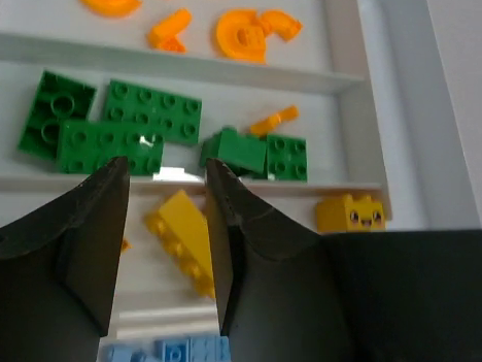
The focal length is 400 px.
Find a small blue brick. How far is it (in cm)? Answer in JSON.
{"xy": [170, 349], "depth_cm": 22.6}
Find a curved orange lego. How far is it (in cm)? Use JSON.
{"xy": [106, 2], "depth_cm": 27.3}
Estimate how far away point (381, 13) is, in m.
0.374
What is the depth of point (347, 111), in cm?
31.3
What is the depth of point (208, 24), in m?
0.303
